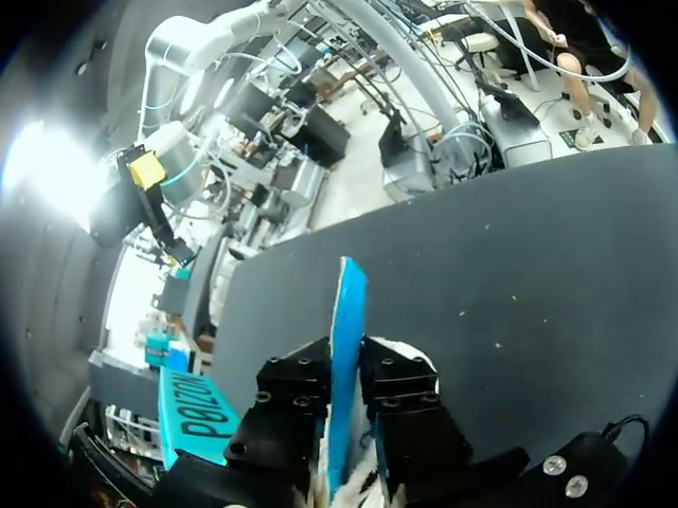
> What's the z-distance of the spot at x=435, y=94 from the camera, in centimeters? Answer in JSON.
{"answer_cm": 61.8}
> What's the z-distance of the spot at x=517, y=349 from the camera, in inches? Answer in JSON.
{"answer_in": 4.5}
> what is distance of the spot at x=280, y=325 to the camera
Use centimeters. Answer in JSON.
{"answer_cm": 33.3}
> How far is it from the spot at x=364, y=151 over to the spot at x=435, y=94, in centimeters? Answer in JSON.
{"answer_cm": 126.8}
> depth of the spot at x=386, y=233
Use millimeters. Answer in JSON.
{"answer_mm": 252}
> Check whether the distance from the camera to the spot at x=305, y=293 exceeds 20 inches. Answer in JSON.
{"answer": false}
